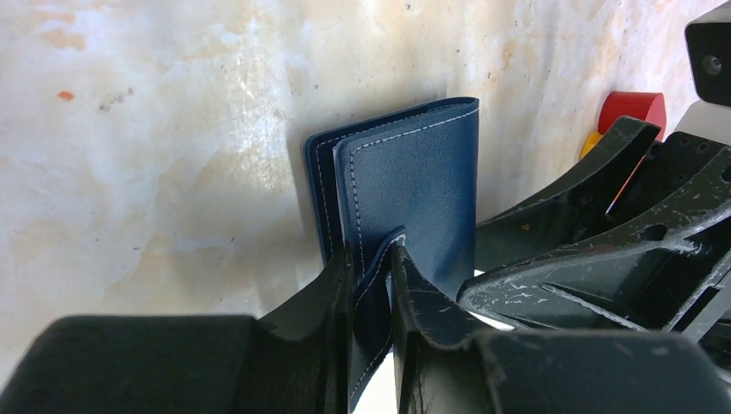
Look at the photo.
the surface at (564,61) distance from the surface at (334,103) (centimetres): 17.5
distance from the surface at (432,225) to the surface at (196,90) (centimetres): 10.1
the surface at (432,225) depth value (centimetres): 15.8
